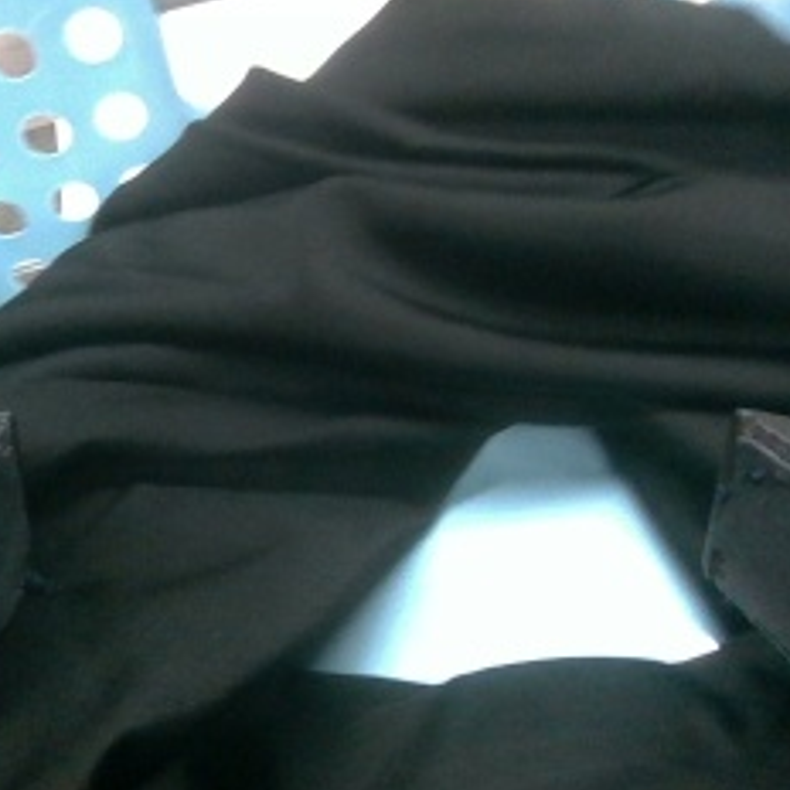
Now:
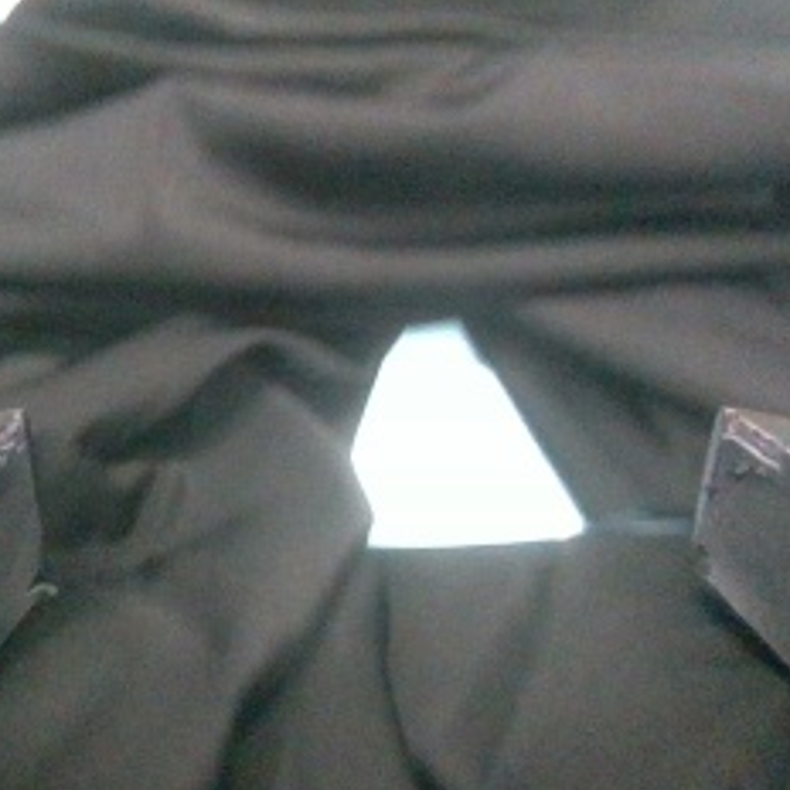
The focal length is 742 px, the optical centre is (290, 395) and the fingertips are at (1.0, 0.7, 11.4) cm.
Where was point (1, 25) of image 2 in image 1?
[202, 124]
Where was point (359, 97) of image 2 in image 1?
[521, 200]
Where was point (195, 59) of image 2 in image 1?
[370, 167]
